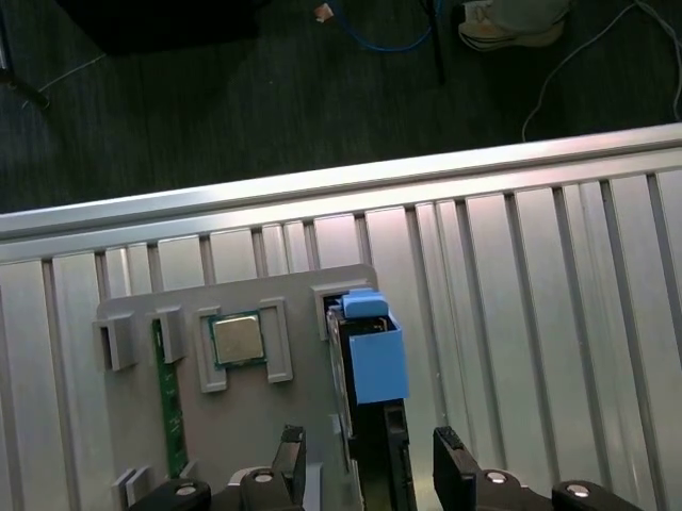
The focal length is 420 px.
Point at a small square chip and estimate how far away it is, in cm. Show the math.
Location: (236, 332)
Edge pixels: (233, 315), (240, 364)
Apparent size = √((240 - 233)² + (364 - 315)²) = 49 px
Actual size ≈ 3.4 cm
Depth = focal length × actual size / apparent size = 420 × 3.4 / 49 = 29.1 cm
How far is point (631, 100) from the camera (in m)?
1.192
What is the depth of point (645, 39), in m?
1.203
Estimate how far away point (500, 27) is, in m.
1.145
